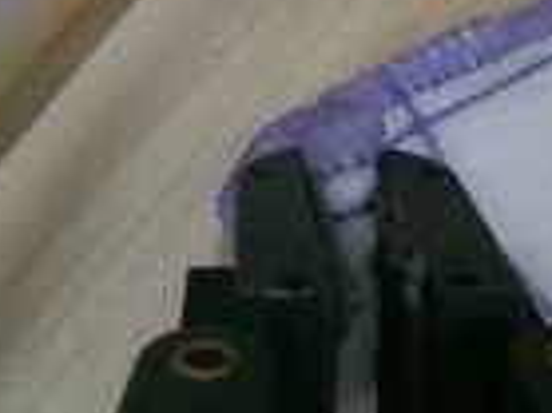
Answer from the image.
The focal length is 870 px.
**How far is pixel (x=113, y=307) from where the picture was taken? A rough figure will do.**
5 inches.

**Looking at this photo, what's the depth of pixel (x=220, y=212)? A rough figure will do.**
5 inches.

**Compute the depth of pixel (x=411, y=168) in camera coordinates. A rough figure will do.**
4 inches.

